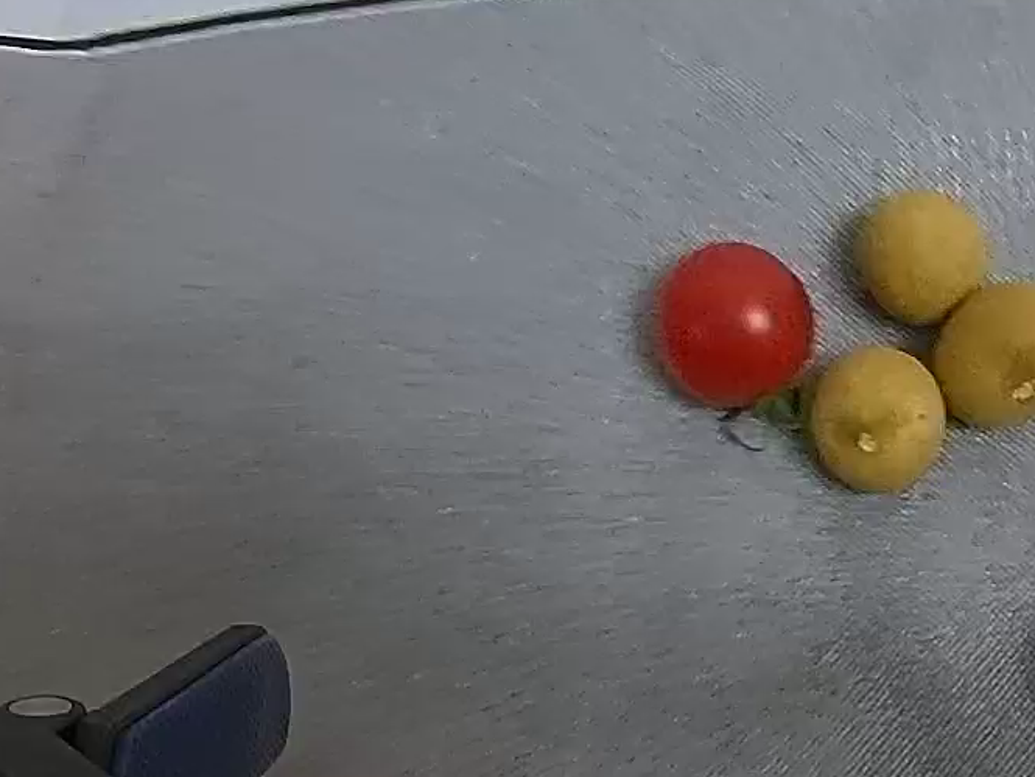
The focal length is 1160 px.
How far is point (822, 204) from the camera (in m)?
0.246
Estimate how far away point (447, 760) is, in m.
0.205
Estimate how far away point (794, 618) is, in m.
0.211
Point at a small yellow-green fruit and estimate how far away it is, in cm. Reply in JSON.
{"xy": [872, 410], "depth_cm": 21.0}
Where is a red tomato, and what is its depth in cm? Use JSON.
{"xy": [733, 319], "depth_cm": 21.8}
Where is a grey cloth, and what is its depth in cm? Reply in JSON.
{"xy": [50, 368], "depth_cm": 24.2}
